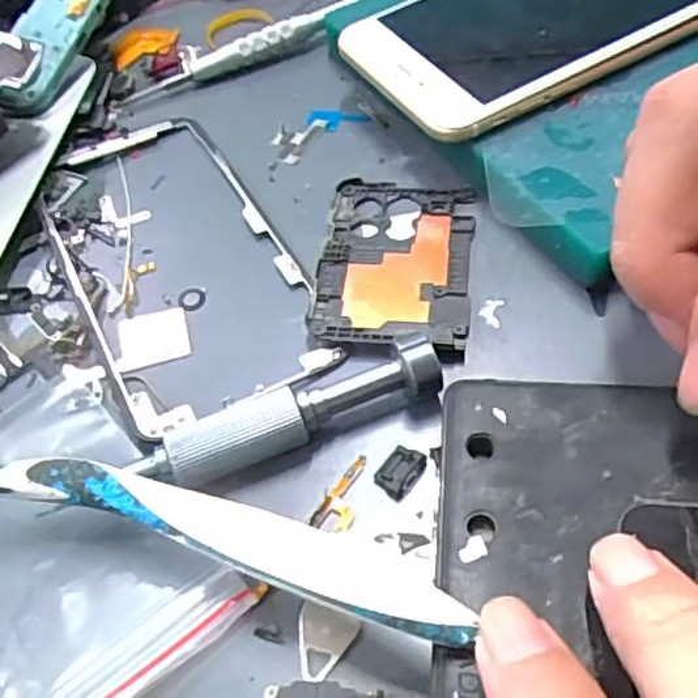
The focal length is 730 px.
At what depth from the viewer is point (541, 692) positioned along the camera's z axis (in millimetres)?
106

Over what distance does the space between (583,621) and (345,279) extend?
0.120 meters

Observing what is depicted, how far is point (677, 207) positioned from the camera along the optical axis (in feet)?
0.502

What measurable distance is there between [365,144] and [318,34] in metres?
0.070

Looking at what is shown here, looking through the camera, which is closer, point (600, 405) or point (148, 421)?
point (600, 405)

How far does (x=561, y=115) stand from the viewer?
0.242m

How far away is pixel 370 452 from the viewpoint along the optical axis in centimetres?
19.3

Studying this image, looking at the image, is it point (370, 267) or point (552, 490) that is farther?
point (370, 267)

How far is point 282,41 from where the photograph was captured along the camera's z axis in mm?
305

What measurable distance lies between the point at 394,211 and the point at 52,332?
4.59 inches

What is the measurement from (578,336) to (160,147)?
0.171 meters

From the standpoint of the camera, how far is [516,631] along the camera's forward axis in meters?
0.119

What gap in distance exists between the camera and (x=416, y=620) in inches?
5.63

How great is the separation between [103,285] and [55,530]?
0.085 metres

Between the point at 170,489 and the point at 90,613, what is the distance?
3.6cm

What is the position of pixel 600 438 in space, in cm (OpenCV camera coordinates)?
(5.9, 2.1, 17.2)

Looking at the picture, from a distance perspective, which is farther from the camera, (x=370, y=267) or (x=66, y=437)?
(x=370, y=267)

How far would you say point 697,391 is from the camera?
15.1cm

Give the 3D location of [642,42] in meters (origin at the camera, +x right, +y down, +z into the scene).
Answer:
(0.101, -0.105, 0.251)

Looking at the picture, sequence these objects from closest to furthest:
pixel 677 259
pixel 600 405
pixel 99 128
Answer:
pixel 677 259
pixel 600 405
pixel 99 128

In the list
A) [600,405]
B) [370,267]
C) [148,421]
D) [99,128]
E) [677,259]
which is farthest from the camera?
[99,128]

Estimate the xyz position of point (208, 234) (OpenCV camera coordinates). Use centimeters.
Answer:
(-4.8, -3.9, 24.8)

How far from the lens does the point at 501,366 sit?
8.20 inches
